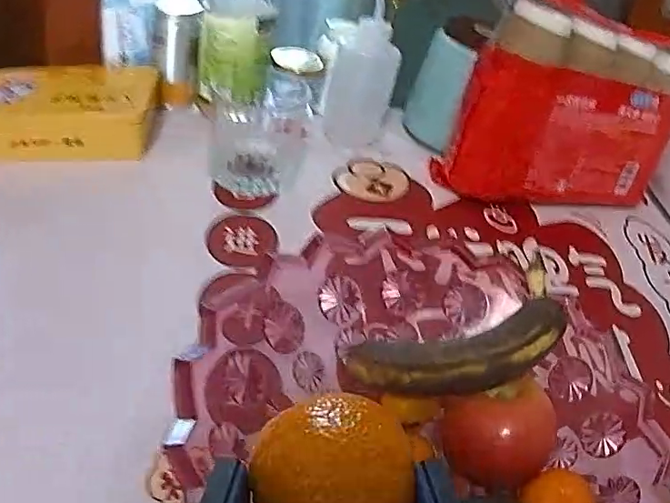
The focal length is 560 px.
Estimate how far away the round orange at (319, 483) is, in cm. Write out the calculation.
Real span ~ 3.3 cm
Endpoints: (251, 483), (413, 483)
Span in the image = 413 - 251 = 162 px
Depth = focal length * real span / span in the image = 560 * 3.3 / 162 = 11.4 cm
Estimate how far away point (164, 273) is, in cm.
38.4
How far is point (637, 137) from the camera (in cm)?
49.5
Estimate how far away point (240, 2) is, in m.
0.446
